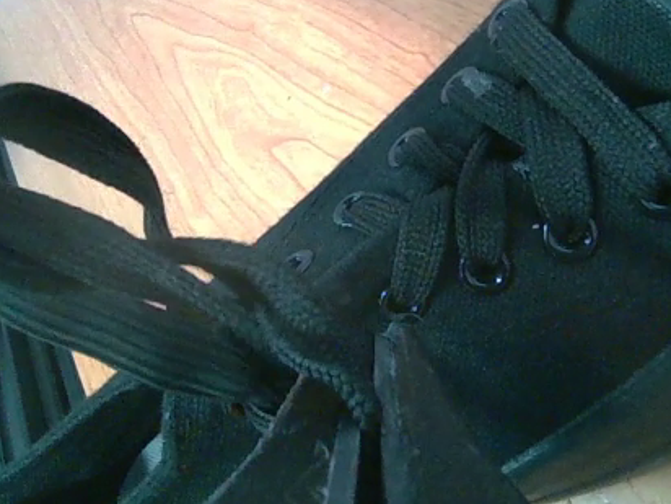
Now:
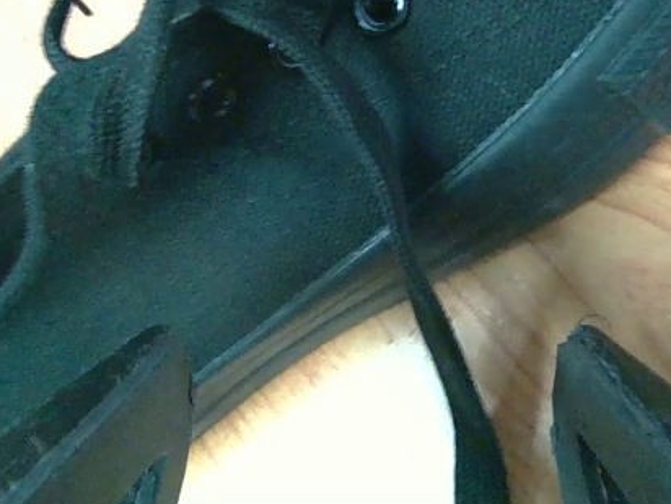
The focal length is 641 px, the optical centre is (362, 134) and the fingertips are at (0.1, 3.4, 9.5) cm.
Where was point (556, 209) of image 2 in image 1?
[661, 458]
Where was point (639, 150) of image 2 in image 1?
out of view
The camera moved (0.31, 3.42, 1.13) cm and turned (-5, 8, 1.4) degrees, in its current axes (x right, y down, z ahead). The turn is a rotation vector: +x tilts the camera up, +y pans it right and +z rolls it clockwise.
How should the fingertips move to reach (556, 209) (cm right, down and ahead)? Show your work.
Same point in image 1: (661, 458)
Lens distortion: small
With the camera's turn undone = (661, 458) rotated by (5, -8, -1.4) degrees = (556, 370)
Disparity in y = 370 − 209 = 161 px
Pixels from centre = 370 − 134 = 236 px
Depth = (focal length × move down − pixels from centre × move ahead) ÷ disparity = (641 × 3.42 − 236 × 1.13) ÷ 161 = (2192.22 − 266.68) ÷ 161 = 1925.54 ÷ 161 = 12.0 cm
Right of the camera = (x − centre x) × depth ÷ focal length = (556 − 362) × 12.0 ÷ 641 = 3.6 cm
Down from the camera = (y − centre y) × depth ÷ focal length = (209 − 134) × 12.0 ÷ 641 = 1.4 cm
Offset = (right, down, depth) − fingertips = (3.6, 1.4, 12.0) − (0.1, 3.4, 9.5) = (3.5, -2.0, 2.5) cm
If I closed now, would that point be between the fingertips? no
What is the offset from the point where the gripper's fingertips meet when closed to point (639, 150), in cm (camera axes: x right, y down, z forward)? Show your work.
Same point in image 1: out of view, so can't triangulate
Depth ≈ 10.9 cm
Right of the camera = (x − centre x) × depth ÷ focal length = (639 − 362) × 10.9 ÷ 641 = 4.7 cm
Down from the camera = (y − centre y) × depth ÷ focal length = (150 − 134) × 10.9 ÷ 641 = 0.3 cm
Offset = (right, down, depth) − fingertips = (4.7, 0.3, 10.9) − (0.1, 3.4, 9.5) = (4.6, -3.1, 1.4) cm
If I closed now, would that point be between the fingertips? no
